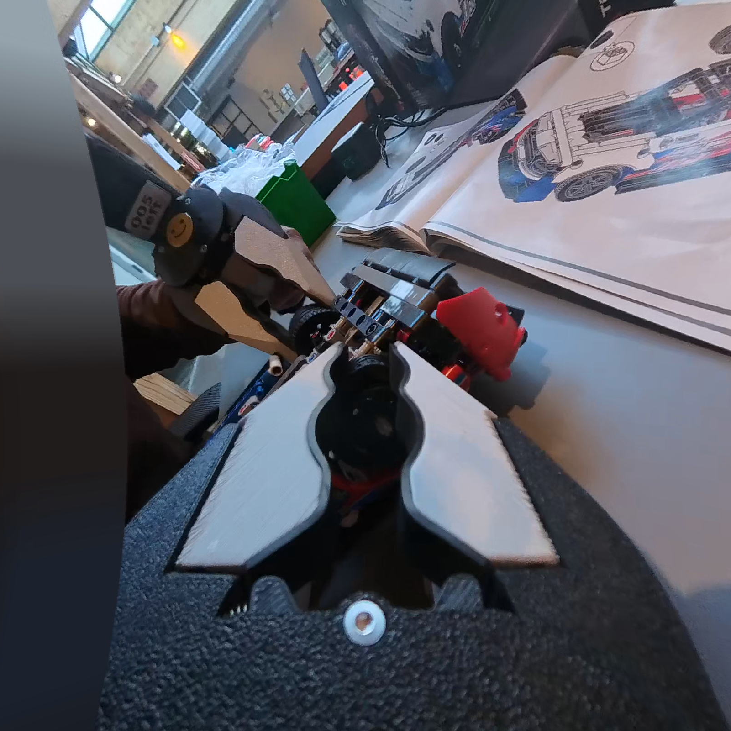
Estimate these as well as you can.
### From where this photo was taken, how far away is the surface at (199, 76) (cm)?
527.6 cm.

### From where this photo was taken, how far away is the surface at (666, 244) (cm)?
16.5 cm.

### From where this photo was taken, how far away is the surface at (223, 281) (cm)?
26.2 cm.

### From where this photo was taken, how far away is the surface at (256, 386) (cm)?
24.0 cm.

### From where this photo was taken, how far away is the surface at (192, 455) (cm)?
38.1 cm.

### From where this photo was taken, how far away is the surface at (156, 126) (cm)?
505.9 cm.

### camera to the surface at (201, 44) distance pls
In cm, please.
514.8 cm.

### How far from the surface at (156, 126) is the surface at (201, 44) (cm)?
123.2 cm.

